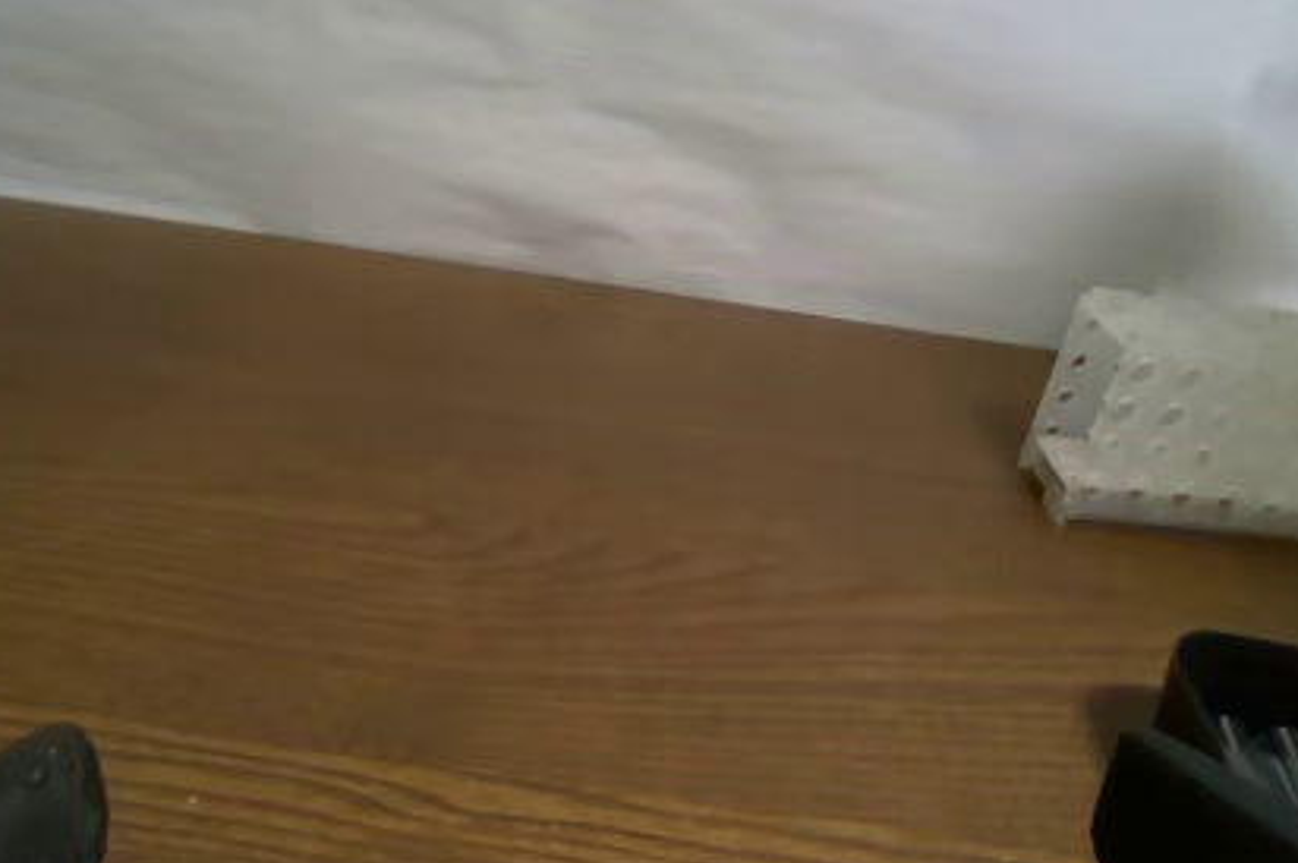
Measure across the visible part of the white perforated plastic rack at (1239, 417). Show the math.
True span ≈ 10.0 cm
Opposite edges: (1254, 532), (1281, 313)
Span in pixels = √((1281 − 1254)² + (532 − 313)²) = 221 px
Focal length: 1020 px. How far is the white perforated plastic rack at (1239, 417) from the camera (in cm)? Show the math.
Depth = focal length × true span ÷ span in pixels = 1020 × 10.0 ÷ 221 = 46.2 cm
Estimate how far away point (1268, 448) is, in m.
0.443
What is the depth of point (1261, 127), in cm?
55.0
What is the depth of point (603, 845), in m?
0.289
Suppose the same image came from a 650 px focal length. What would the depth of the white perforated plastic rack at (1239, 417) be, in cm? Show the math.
Depth = focal length × true span ÷ span in pixels = 650 × 10.0 ÷ 221 = 29.4 cm
